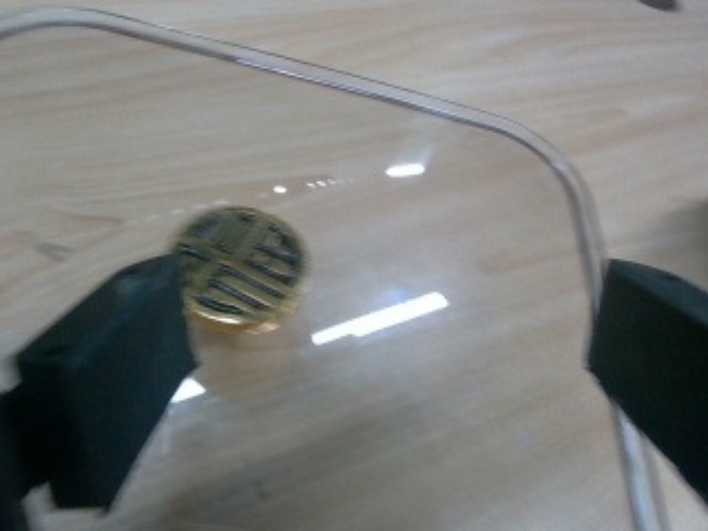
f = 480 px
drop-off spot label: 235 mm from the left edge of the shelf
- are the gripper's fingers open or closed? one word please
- open
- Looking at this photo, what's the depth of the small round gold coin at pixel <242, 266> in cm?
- Approx. 11 cm.
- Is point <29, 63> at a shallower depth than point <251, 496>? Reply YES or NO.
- NO.
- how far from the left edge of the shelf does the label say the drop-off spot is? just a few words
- 235 mm
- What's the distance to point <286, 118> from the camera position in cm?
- Approx. 19 cm.
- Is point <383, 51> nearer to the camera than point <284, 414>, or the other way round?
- Point <284, 414>.
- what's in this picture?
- a round gold-coloured piece with dark markings sits between two black gripper fingers, on a shiny clear surface with a rounded rim over pale wood.
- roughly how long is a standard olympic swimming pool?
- an olympic swimming pool is 50 metres long.
